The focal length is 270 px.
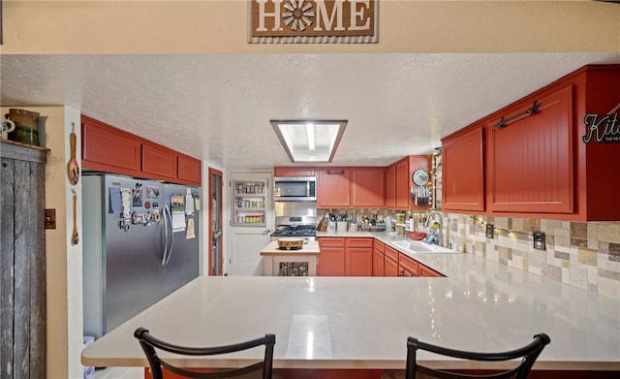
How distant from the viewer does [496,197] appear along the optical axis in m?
1.83

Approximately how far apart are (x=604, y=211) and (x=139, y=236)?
3.05m

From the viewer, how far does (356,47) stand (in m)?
1.10

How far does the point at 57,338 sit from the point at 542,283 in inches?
118

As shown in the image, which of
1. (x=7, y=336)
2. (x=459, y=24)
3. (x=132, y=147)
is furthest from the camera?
(x=132, y=147)

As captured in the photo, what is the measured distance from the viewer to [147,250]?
2453 mm

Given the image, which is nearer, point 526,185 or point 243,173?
point 526,185

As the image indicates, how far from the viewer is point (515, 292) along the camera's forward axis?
158 centimetres

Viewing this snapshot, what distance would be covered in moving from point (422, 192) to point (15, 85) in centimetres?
366

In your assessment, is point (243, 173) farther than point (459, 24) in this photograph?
Yes

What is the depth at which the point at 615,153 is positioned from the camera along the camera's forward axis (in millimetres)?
1214

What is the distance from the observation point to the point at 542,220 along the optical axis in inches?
72.2

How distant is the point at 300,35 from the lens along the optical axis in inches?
43.6

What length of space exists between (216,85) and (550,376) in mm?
1973

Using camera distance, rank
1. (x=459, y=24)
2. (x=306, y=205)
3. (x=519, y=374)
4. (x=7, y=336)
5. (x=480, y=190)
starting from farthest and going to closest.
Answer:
(x=306, y=205) → (x=480, y=190) → (x=7, y=336) → (x=459, y=24) → (x=519, y=374)

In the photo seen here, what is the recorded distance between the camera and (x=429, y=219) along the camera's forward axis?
339 centimetres

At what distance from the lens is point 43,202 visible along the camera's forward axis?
5.33ft

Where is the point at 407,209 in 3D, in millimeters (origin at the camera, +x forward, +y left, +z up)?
(3777, -1355, -283)

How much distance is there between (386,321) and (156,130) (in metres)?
2.18

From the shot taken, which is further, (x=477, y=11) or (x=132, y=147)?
(x=132, y=147)

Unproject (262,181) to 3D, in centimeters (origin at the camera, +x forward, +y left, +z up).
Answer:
(523, 92, 15)

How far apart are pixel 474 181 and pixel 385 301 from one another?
126 centimetres

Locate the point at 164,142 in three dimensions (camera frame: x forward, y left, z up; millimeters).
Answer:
(2734, 1469, 468)
